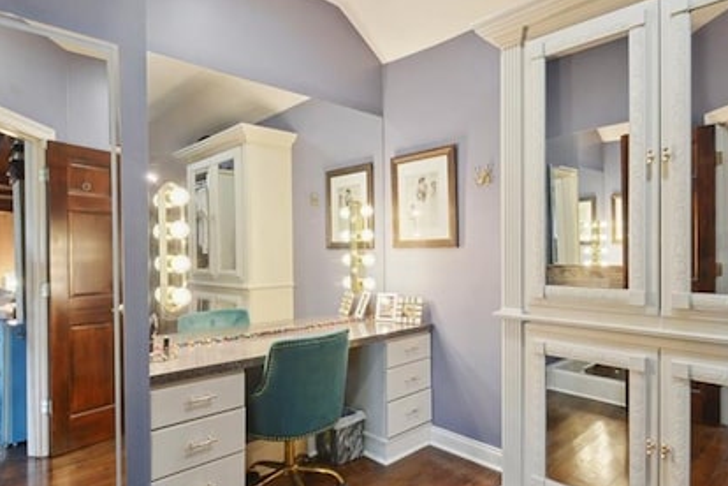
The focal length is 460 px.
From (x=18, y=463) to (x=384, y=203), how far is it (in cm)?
235

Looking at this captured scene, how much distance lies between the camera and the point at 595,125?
75.9 inches

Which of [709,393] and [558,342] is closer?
[709,393]

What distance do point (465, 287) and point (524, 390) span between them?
85 centimetres

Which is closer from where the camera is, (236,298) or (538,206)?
(538,206)

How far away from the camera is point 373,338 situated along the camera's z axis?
8.65 feet

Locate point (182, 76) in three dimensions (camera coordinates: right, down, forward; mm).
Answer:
(-891, -811, 2283)

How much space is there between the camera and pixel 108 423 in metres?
1.69

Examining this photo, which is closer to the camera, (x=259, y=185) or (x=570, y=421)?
(x=570, y=421)

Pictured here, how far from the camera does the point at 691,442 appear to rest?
1654 millimetres

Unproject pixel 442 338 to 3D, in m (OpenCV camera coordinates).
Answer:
(0.50, 0.62, 2.94)

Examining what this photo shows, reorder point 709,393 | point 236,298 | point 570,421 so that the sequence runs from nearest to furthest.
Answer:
point 709,393, point 570,421, point 236,298

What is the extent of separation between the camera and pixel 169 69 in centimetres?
223

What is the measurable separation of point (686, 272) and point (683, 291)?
71 millimetres

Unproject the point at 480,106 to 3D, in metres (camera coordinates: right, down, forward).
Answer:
(0.68, -0.79, 2.73)

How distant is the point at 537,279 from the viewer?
2.04 meters

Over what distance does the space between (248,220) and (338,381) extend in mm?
1051

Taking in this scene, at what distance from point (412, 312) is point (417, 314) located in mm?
40

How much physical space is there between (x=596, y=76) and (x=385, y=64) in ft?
5.37

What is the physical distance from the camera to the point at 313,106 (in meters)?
2.87

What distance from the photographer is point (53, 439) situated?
1.63 meters

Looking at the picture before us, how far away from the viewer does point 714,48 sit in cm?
163

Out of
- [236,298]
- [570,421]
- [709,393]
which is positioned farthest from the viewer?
[236,298]
